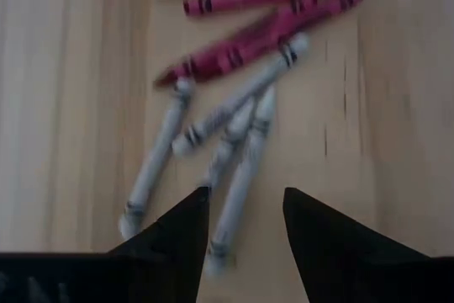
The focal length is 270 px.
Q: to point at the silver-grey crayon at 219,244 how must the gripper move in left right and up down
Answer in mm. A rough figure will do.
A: left: 12, down: 28
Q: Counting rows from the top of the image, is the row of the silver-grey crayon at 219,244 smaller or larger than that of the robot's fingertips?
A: larger
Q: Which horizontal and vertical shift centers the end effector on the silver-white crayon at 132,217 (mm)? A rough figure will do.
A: left: 54, down: 17
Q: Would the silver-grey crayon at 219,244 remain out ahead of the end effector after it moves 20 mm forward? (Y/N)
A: N
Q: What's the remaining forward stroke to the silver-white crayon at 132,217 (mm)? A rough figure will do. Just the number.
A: 14
